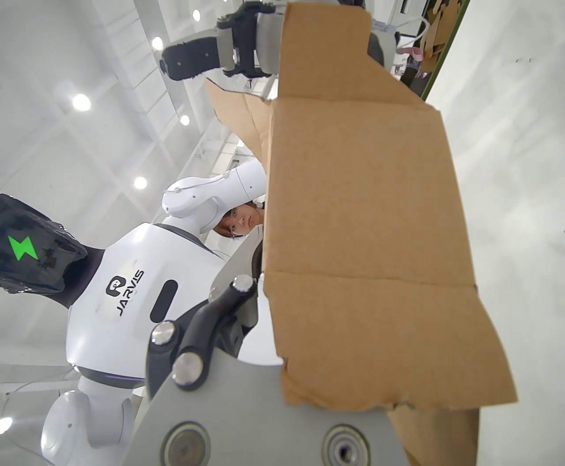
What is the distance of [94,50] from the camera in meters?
3.33

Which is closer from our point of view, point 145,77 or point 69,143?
point 69,143

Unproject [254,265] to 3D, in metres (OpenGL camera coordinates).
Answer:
(-0.008, -0.018, -0.092)

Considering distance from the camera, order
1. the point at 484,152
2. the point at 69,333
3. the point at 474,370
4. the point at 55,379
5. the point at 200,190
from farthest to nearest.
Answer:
the point at 55,379 > the point at 200,190 > the point at 69,333 > the point at 484,152 > the point at 474,370

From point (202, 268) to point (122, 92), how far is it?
5134mm

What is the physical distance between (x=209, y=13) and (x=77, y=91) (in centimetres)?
343.7

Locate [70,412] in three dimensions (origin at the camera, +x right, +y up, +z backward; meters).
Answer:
(-0.323, -0.303, -0.296)

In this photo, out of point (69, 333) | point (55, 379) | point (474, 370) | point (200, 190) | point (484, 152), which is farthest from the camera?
point (55, 379)

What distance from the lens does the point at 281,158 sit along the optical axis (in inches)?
3.01

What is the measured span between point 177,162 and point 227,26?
18.644 ft

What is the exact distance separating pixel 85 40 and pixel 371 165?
5.37 meters

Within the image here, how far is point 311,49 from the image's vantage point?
0.08 metres

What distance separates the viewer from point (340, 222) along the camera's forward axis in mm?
69

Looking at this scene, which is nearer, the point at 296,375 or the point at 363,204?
the point at 296,375

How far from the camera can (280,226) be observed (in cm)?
6.8

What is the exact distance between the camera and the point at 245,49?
0.489ft

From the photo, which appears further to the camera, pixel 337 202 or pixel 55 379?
pixel 55 379

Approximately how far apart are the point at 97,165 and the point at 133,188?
0.70m

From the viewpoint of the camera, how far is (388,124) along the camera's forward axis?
84mm

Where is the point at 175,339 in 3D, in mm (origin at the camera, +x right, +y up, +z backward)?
(-31, -37, -66)

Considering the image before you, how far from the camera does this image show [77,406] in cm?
30.6

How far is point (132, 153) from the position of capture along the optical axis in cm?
421.9

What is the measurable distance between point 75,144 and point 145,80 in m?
1.79
